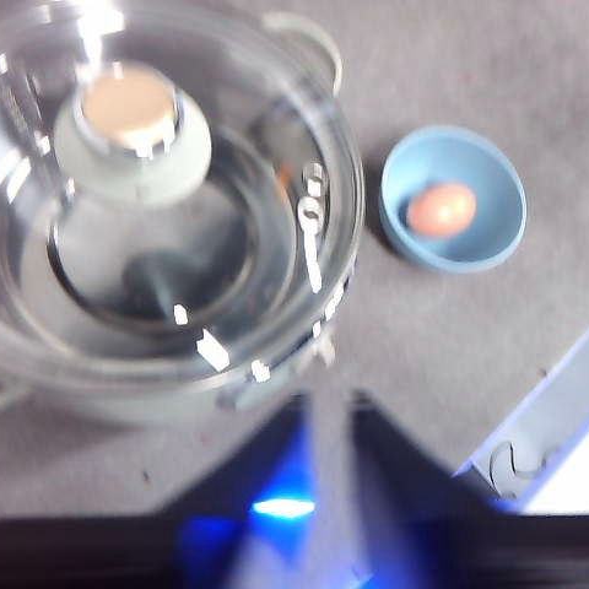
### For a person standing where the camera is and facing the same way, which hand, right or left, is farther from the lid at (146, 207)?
Right.

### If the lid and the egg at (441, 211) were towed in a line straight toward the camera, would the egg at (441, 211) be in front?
No.

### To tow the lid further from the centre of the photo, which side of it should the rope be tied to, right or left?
Left.

